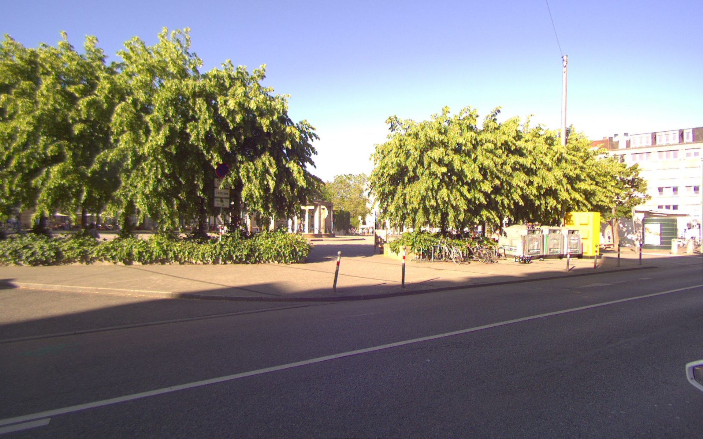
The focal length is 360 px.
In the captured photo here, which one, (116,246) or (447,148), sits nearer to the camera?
(116,246)

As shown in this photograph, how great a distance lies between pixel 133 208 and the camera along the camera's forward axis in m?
12.7

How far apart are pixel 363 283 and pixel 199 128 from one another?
24.4ft

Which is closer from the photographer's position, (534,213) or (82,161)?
(82,161)

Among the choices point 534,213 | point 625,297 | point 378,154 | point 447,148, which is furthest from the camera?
point 534,213

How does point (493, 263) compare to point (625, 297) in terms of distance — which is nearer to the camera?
point (625, 297)

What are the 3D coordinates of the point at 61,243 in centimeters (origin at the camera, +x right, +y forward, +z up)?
(-987, 1215, -69)

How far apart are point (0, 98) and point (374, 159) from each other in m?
13.7

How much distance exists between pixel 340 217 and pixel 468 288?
63.9m

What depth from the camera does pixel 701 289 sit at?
29.6 feet

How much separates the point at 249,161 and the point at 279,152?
1.53 metres

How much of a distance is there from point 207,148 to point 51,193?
498cm

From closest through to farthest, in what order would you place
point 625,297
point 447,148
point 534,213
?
point 625,297 < point 447,148 < point 534,213

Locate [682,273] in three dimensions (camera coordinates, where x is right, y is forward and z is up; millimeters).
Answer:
(11510, 12633, -1719)

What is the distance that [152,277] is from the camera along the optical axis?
32.4ft

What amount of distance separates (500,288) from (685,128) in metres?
79.9

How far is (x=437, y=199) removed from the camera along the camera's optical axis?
15166 mm

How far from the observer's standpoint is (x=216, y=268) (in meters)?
11.8

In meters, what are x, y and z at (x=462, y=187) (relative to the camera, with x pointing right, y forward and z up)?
(4.85, 16.09, 1.50)

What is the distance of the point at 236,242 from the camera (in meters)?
13.5

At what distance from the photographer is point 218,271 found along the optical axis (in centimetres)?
1097

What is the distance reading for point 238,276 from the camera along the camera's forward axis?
10291 mm

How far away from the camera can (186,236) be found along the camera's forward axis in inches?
547
